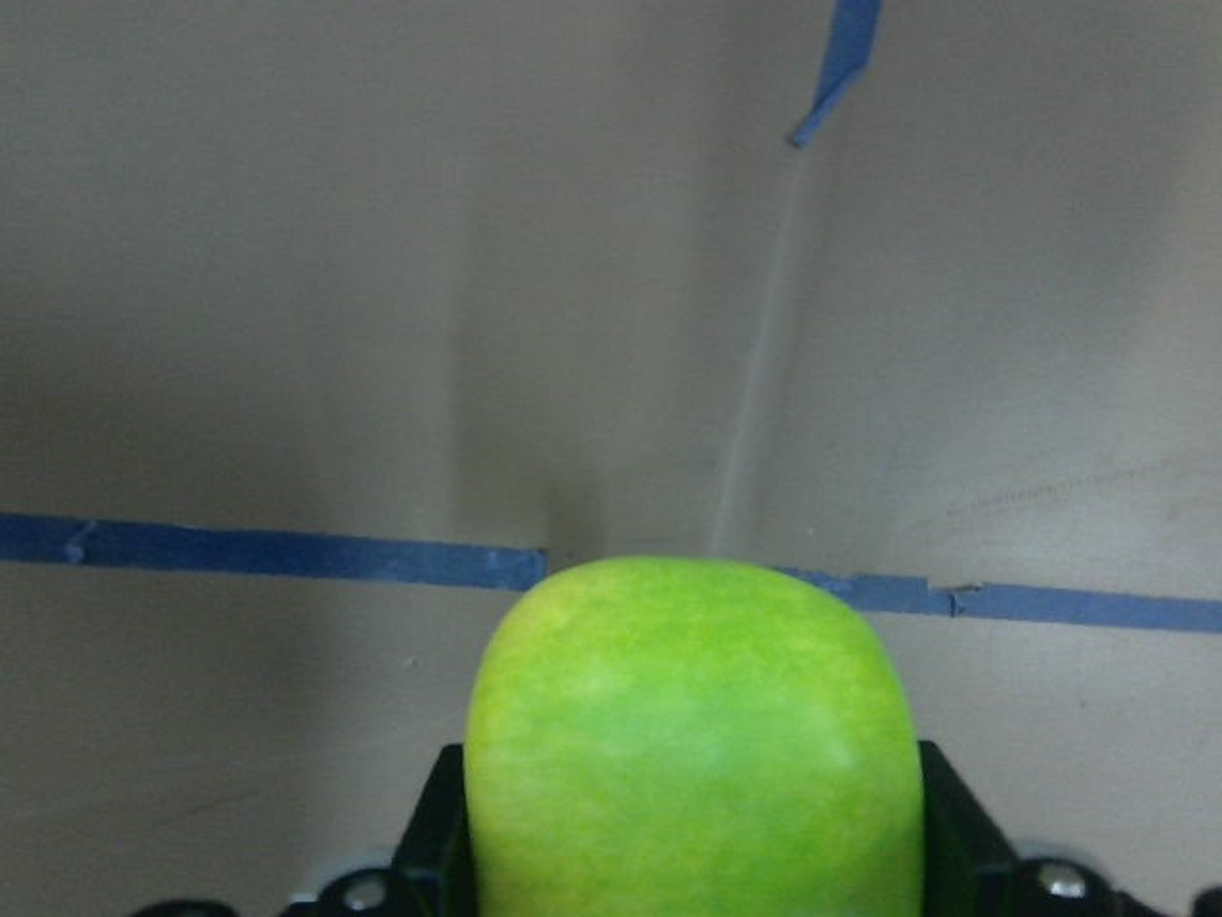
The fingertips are 5.2 cm off the work surface.
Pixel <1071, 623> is 0.0 cm above the work surface.
